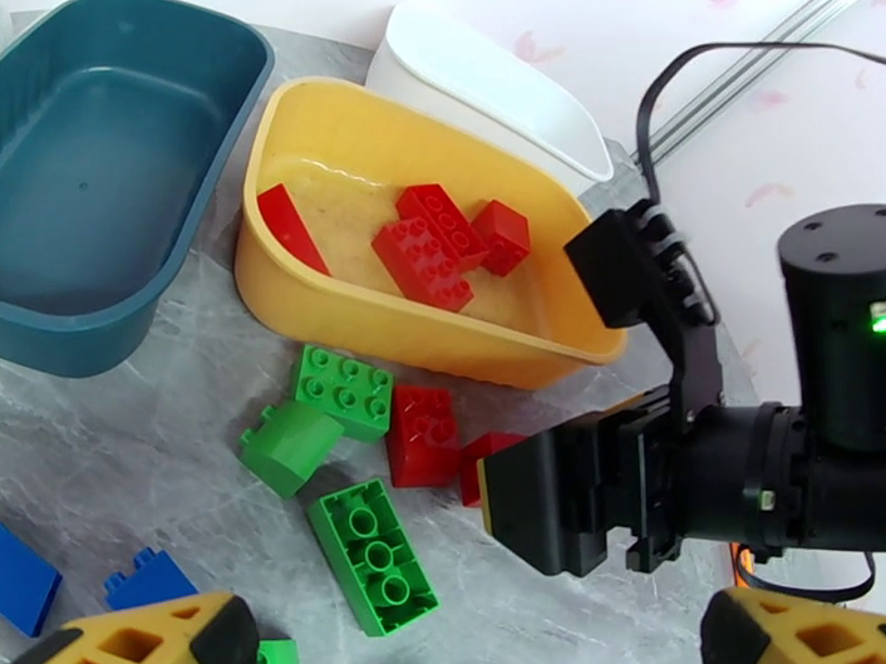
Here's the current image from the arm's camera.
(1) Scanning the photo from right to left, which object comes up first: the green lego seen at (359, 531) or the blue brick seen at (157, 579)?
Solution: the green lego
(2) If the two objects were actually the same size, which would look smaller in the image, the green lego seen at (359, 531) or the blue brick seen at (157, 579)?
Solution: the green lego
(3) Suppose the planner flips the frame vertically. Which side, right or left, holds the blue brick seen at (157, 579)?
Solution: left
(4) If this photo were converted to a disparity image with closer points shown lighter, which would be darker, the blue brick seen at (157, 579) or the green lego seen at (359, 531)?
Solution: the green lego
